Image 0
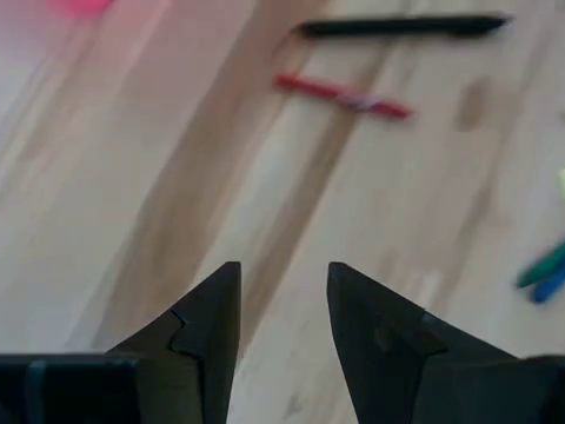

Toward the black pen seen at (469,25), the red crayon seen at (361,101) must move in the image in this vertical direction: up.
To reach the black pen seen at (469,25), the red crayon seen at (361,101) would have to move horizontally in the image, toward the right.
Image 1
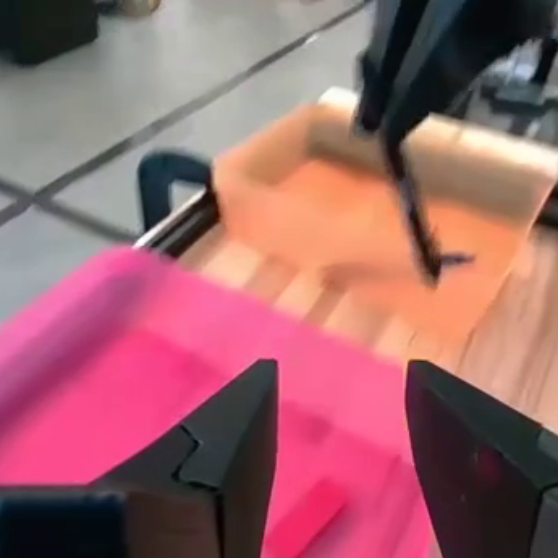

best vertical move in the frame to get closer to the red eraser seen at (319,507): down
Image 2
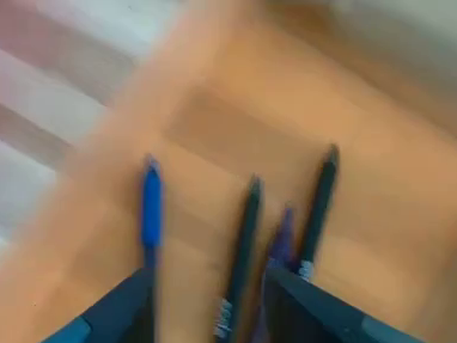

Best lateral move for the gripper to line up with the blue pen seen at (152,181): left.
